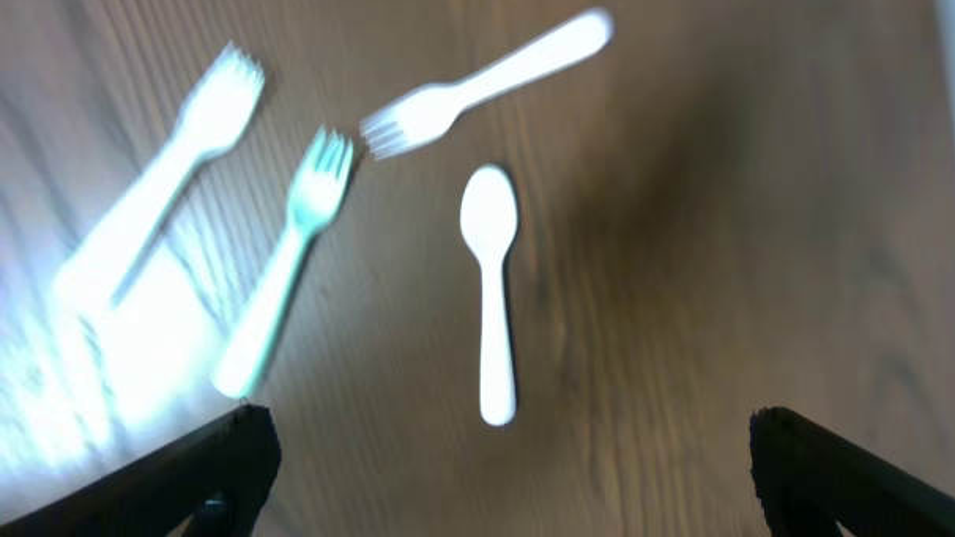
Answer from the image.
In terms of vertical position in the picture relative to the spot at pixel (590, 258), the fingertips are further down.
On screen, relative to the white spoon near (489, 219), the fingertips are lower.
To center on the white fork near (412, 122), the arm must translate left.
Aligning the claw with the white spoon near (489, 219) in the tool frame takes 1.1 cm to the left and 4.5 cm down.
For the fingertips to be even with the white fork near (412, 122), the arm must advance 22.9 cm.
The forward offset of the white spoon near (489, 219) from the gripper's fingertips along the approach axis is 21.6 cm.
